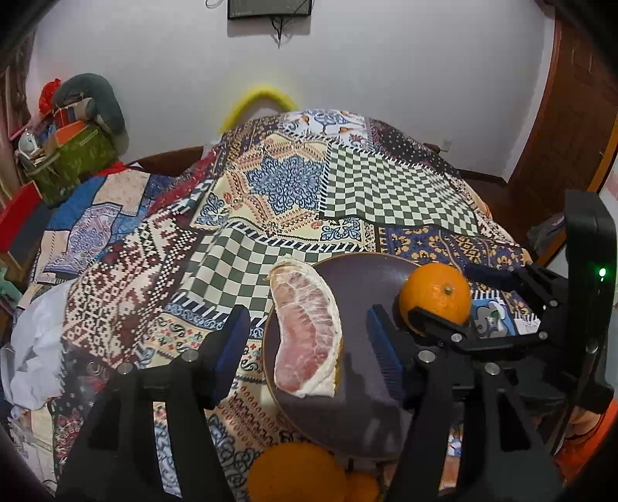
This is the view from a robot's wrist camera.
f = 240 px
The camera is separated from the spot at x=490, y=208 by 1409 millimetres.
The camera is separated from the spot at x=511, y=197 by 1524 millimetres.
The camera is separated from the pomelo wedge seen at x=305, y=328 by 173 millimetres.
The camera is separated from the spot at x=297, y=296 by 187 millimetres.
